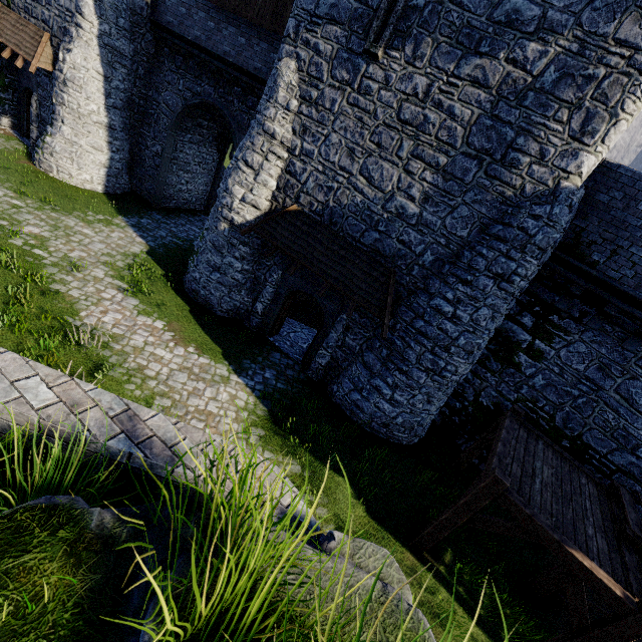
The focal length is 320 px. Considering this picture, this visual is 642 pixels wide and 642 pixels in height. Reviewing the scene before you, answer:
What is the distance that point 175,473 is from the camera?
2789 mm

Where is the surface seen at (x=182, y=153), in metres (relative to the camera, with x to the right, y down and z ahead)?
(-8.03, -9.65, 18.55)

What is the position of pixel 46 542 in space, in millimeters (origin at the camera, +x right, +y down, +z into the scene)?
(-1450, 1169, 1696)

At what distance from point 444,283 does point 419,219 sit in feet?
6.83

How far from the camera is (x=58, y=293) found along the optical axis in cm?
1036

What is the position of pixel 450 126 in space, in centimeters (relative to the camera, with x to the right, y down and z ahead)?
(354, -530, 876)

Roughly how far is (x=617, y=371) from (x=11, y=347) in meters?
16.8

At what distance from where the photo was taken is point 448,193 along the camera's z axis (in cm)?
917

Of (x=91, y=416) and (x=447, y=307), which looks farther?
(x=447, y=307)

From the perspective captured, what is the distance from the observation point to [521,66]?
7.81m

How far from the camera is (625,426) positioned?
9578 millimetres

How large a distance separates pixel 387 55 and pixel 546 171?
537cm

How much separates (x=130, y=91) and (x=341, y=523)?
859 inches

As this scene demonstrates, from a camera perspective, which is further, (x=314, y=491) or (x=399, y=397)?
(x=399, y=397)

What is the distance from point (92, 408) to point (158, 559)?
1.68 meters

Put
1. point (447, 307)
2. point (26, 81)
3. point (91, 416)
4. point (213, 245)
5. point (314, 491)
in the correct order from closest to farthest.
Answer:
point (91, 416) → point (314, 491) → point (447, 307) → point (213, 245) → point (26, 81)

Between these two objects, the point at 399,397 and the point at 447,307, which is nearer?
the point at 447,307

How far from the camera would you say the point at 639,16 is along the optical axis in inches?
266

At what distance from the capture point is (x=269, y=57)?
43.9 ft

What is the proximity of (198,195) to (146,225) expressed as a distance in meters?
5.64

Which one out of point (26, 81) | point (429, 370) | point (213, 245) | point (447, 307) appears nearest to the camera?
point (447, 307)

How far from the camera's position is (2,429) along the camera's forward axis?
8.86 ft

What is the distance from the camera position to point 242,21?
533 inches
